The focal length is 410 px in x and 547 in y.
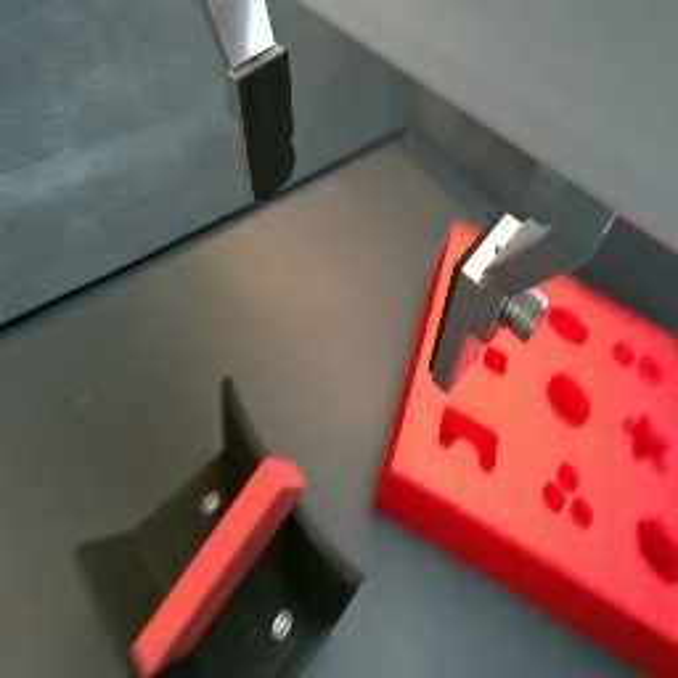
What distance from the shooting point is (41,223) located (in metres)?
0.331

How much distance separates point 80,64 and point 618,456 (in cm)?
49.9

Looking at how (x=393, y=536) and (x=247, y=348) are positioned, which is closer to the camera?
(x=393, y=536)

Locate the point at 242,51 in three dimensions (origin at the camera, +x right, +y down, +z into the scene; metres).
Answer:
(-0.030, -0.072, 0.136)

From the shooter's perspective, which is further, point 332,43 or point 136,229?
point 332,43

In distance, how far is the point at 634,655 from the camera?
0.925 ft

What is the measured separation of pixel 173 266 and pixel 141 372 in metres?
0.092

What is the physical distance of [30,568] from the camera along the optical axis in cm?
25.2

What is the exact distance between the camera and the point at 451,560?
11.98 inches

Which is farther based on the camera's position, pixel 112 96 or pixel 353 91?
pixel 353 91

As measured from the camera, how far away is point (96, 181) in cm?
35.4

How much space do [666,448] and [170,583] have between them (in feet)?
1.247

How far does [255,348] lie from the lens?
362 millimetres

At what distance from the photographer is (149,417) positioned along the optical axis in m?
0.313

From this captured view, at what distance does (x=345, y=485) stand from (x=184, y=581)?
0.454 feet

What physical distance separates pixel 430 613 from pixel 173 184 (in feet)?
1.156

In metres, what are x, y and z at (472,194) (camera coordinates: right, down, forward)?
(0.186, -0.142, 0.541)

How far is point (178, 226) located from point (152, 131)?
6.8cm

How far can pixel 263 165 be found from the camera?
15.8cm

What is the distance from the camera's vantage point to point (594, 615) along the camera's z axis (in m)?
0.276

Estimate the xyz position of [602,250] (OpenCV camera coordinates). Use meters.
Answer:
(0.309, -0.076, 0.466)

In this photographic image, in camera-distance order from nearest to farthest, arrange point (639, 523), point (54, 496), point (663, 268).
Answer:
1. point (54, 496)
2. point (639, 523)
3. point (663, 268)

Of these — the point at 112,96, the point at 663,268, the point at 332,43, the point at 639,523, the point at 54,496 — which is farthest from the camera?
the point at 332,43
